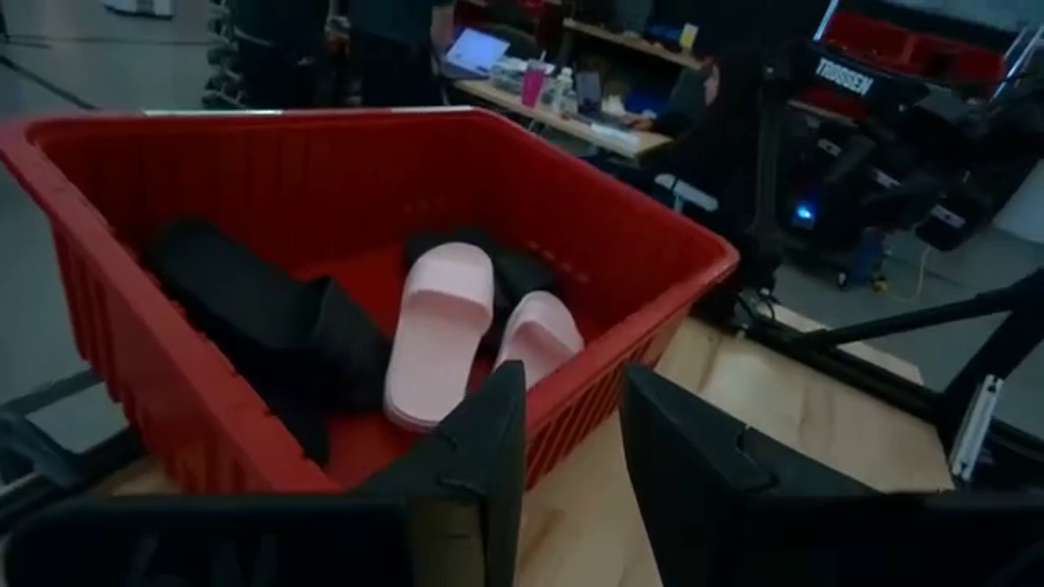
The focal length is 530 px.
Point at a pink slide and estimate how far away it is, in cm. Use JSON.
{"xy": [447, 294], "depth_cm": 56.8}
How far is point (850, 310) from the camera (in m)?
3.367
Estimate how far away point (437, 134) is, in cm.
72.8
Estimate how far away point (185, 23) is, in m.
4.263
